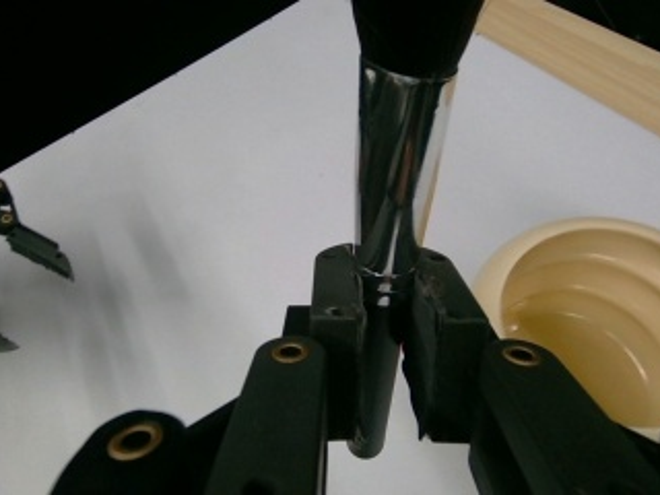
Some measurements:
[INFO] the cup at (619, 310)-the spot at (479, 75) closer to camera: The cup at (619, 310)
[INFO] distance between the shiny metal collar at (397, 166) and the cup at (619, 310): 207 millimetres
[INFO] nearer to lens (the spot at (436, 50) / the spot at (427, 281)): The spot at (436, 50)
[INFO] the spot at (595, 81) ↔ the spot at (308, 29) distance: 283 millimetres
[INFO] the shiny metal collar at (397, 166) depth estimate: 74 millimetres
[INFO] more remote of the spot at (531, 283) and the spot at (308, 29): The spot at (308, 29)
[INFO] the spot at (570, 97) range from camera: 346 millimetres
[INFO] distance camera to the spot at (595, 81): 381 millimetres
